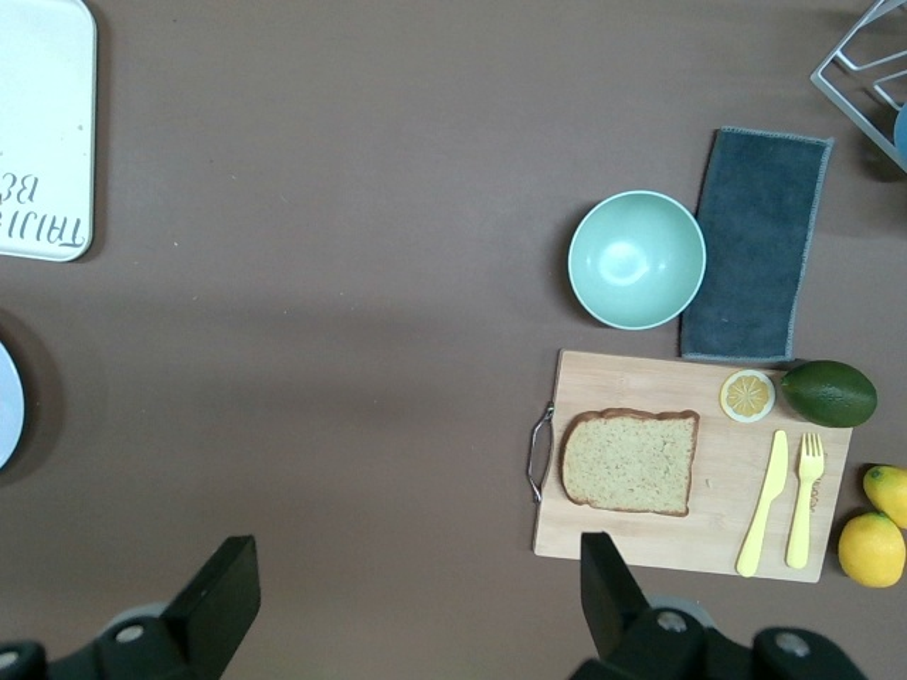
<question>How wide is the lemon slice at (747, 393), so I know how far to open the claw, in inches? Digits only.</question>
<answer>2.3</answer>
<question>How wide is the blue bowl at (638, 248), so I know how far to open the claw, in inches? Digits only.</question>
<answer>5.1</answer>
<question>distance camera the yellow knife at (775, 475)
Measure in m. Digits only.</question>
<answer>0.600</answer>
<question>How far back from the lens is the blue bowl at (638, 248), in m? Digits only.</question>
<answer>0.566</answer>
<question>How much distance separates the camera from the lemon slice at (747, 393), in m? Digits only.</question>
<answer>0.586</answer>
